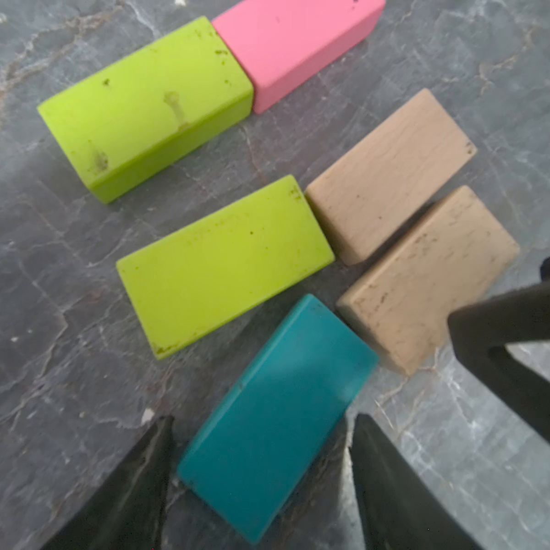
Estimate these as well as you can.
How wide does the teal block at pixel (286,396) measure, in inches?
1.2 in, roughly.
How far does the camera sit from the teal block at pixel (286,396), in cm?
I'd estimate 9.0 cm.
